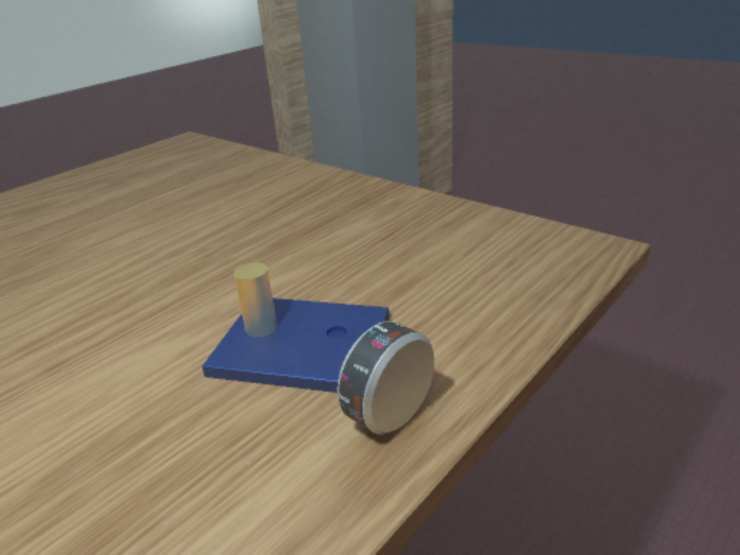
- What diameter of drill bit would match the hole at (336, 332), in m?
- approx. 0.020 m
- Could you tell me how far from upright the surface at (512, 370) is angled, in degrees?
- approx. 90°
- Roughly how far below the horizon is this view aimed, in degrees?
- approx. 30°
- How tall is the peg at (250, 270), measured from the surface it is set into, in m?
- approx. 0.066 m
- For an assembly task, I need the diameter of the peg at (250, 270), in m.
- approx. 0.031 m
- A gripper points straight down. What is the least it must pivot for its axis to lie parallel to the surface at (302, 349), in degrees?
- approx. 90°
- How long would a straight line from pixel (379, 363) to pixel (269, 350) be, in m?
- approx. 0.164 m
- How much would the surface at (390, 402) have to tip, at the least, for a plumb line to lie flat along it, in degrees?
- approx. 0°
